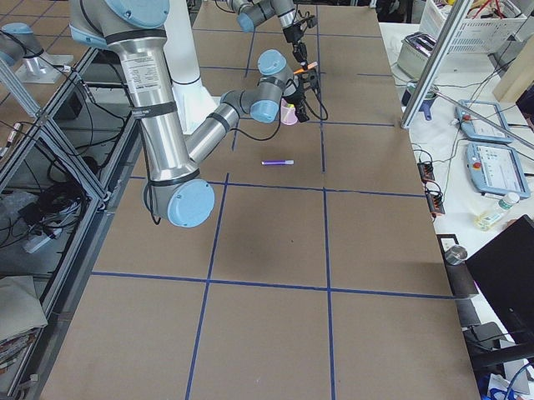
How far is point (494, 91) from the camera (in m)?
1.755
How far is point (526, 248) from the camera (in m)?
0.768
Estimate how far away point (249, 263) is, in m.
1.060
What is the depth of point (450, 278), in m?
1.051
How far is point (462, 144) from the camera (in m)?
1.530
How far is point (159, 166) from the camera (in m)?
0.675
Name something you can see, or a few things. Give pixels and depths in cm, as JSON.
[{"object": "purple highlighter pen", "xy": [283, 162], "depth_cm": 131.6}, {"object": "silver toaster", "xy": [415, 49], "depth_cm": 175.2}, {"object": "clear plastic bottle", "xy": [486, 221], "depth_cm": 121.0}, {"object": "black monitor", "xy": [503, 266], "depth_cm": 84.9}, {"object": "white plastic crate", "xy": [486, 26], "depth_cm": 184.3}, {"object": "orange power strip", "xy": [426, 171], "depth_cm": 137.5}]
